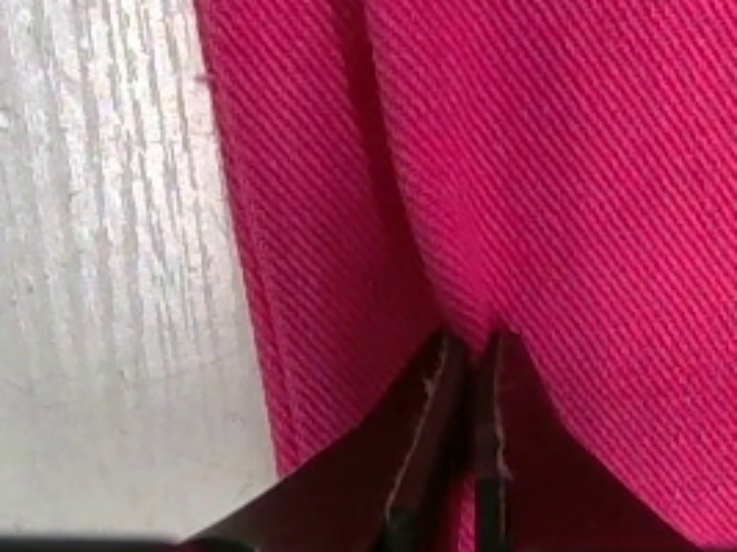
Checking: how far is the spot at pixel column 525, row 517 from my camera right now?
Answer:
Around 8.5 cm.
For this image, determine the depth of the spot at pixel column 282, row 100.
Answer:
Around 13.5 cm.
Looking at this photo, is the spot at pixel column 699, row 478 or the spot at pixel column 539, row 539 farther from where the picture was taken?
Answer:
The spot at pixel column 699, row 478.
